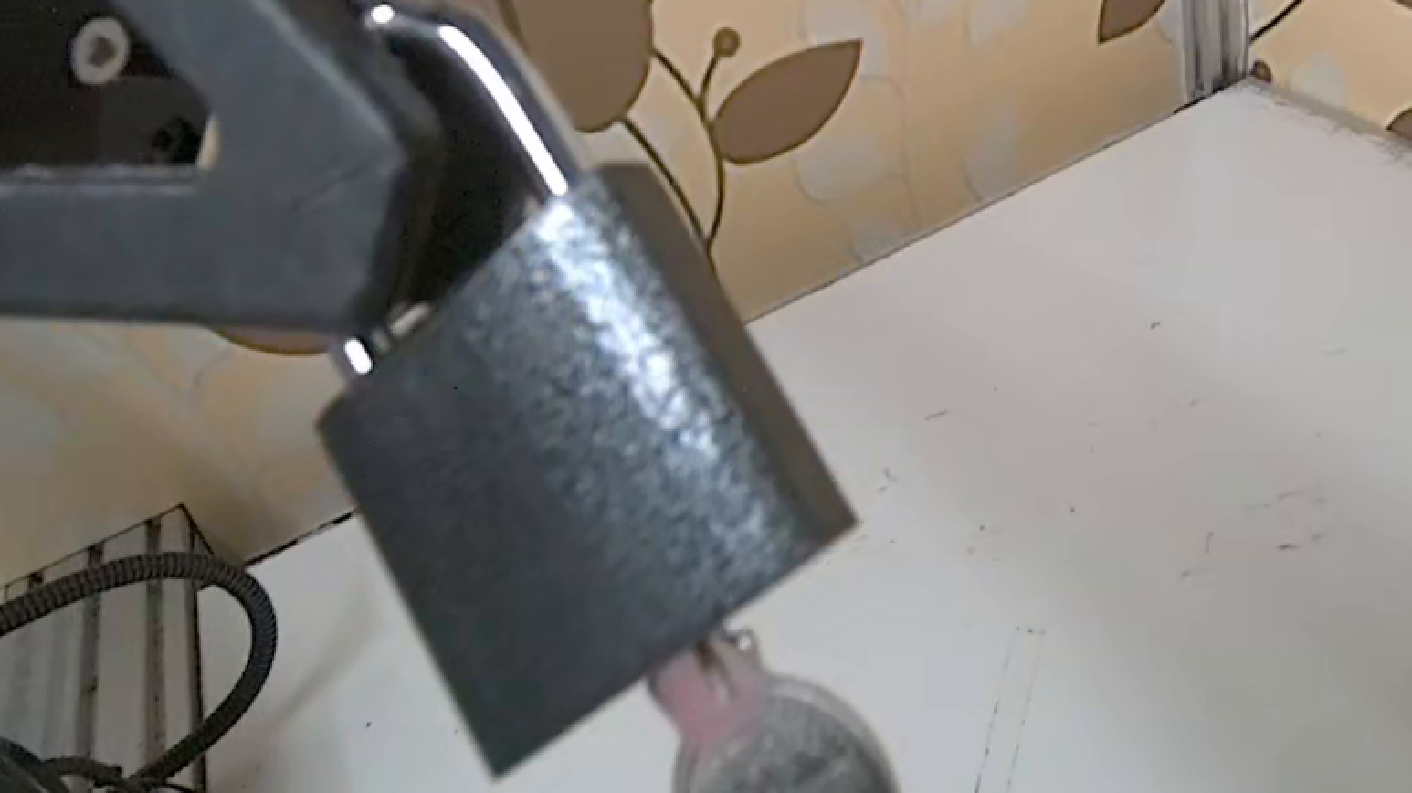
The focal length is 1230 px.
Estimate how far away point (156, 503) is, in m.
0.680
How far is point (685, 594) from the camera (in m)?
0.080
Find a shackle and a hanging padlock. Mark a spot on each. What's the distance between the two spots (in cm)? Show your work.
Shackle: pixel (497, 101), depth ≈ 8.9 cm
Hanging padlock: pixel (572, 477), depth ≈ 8.2 cm
Gap across the image ≈ 2.5 cm
Depth gap = 8.9 − 8.2 = 0.7 cm
Total distance = √(gap across the image² + depth gap²) = √(2.5² + 0.7²) = 2.6 cm
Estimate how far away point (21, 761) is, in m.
0.380
